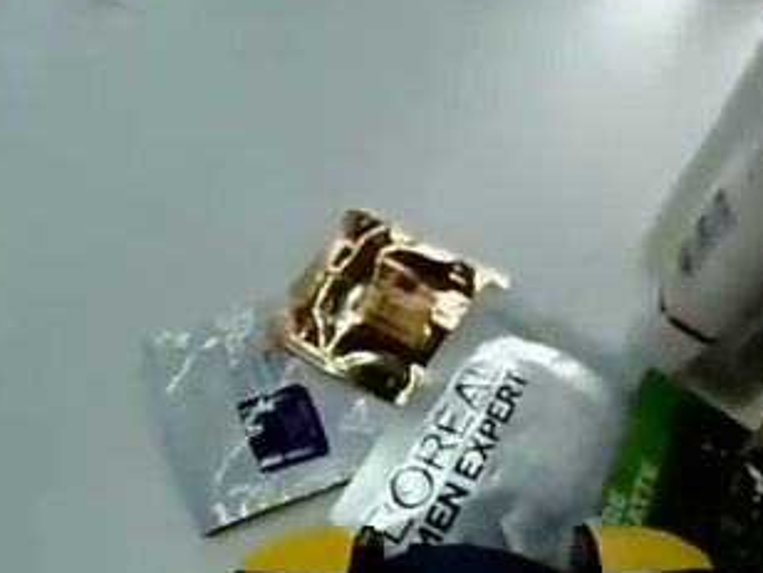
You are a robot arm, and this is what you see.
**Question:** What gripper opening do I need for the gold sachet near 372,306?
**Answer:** 5.2 centimetres.

